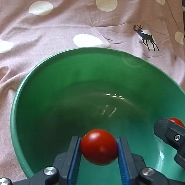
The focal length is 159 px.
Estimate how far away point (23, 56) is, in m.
0.255
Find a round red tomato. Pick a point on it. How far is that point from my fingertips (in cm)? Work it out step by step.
Where the fingertips would meet: at (100, 143), depth: about 13.1 cm
Round red tomato: at (99, 150), depth: about 10.2 cm
Forward = object depth - fingertip depth = 10.2 - 13.1 = -2.9 cm
Right of the fingertips: about -0.1 cm
Down from the fingertips: about -0.3 cm
Total distance = sqrt(forward^2 + right^2 + down^2) = sqrt((-2.9)^2 + (-0.1)^2 + (-0.3)^2) = 2.9 cm
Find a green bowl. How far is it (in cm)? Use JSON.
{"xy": [74, 93], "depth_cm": 22.4}
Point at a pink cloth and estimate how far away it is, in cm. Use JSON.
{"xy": [23, 23], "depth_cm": 31.6}
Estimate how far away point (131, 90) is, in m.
0.243
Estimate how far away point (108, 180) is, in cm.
17.2
